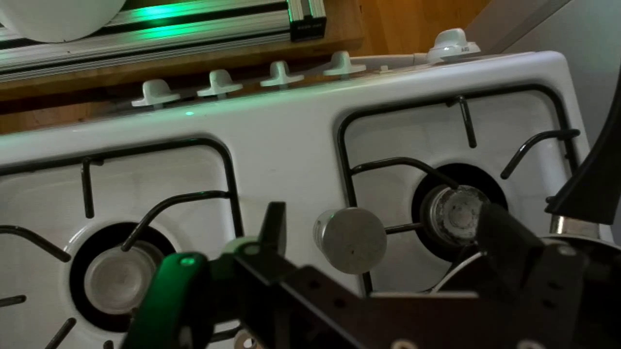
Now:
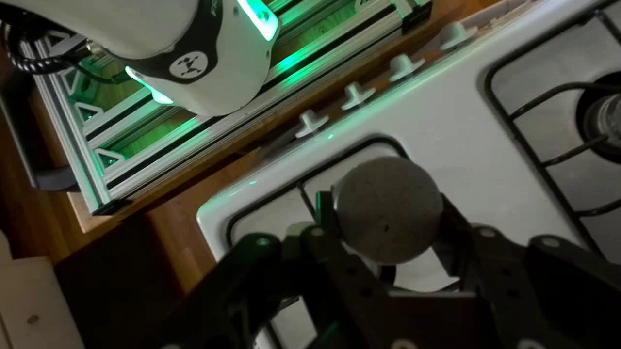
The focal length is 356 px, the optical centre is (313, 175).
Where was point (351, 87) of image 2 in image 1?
[212, 74]
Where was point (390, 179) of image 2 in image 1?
moved
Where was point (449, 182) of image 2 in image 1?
hidden
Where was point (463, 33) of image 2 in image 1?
[347, 66]
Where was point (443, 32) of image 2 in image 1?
[334, 57]
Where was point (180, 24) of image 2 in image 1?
out of view
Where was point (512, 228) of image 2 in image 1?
hidden
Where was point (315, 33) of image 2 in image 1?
out of view
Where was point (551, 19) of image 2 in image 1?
[425, 88]
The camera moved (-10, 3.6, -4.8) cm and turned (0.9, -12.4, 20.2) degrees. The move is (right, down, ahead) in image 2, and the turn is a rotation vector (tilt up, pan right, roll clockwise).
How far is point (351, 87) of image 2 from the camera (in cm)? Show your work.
Same point in image 1: (212, 74)
Lens distortion: small
Without the rotation = (212, 74) rotated by (-0.9, 12.4, -20.2) degrees = (264, 110)
Parallax in x = 264 - 351 = -87 px
Pixels from centre = 264 - 313 = -49 px
Depth = (focal length * move right - pixels from centre * move ahead) / parallax = (356 * (-10) - (-49) * (-4.8)) / (-87) = (-3560 - 235.2) / (-87) = -3795.2 / (-87) = 43.6 cm
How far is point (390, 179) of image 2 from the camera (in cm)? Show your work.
Same point in image 1: it moved, so can't triangulate
Depth by eye ~ 14.2 cm
